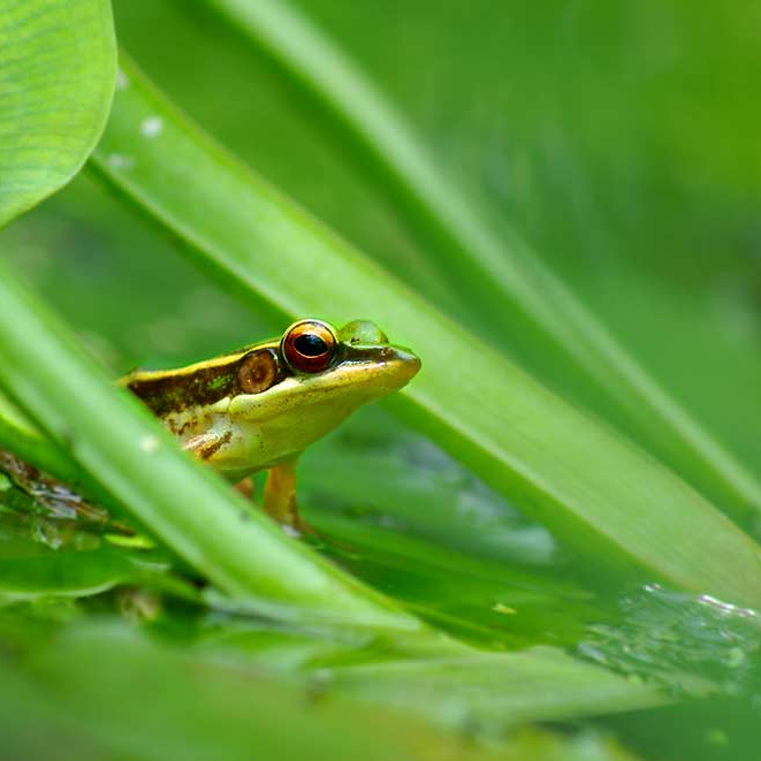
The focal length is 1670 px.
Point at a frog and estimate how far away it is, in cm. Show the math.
Location: (275, 401)
Edge pixels: (172, 433), (413, 355)
Size in pixels = sqrt((413 - 172)^2 + (433 - 355)^2) = 253 px
Real size: about 2.5 cm
Distance from the camera = focal length * real size / size in pixels = 1670 * 2.5 / 253 = 16.5 cm
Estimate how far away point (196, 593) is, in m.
0.116
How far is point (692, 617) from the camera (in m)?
0.130
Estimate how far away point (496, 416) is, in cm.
13.3
